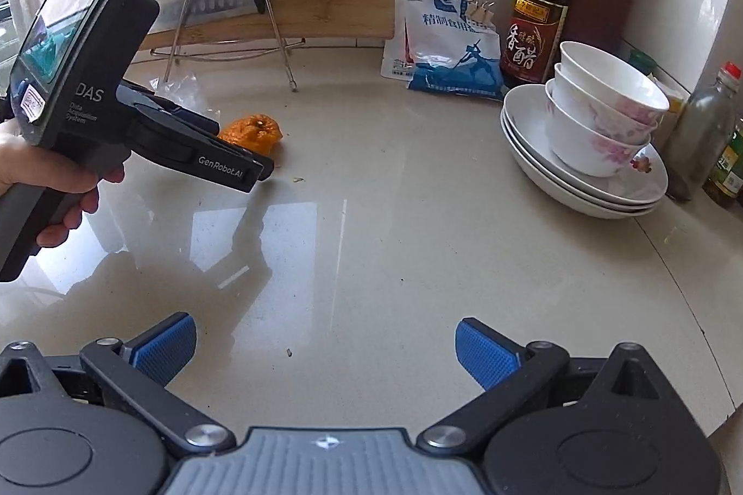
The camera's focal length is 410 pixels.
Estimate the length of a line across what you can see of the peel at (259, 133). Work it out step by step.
True size ≈ 4.4 cm
Endpoints: (230, 122), (280, 141)
Size in pixels = √((280 - 230)² + (141 - 122)²) = 53 px
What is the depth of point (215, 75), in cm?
43.6
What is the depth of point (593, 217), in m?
0.307
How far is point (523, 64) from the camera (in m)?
0.428
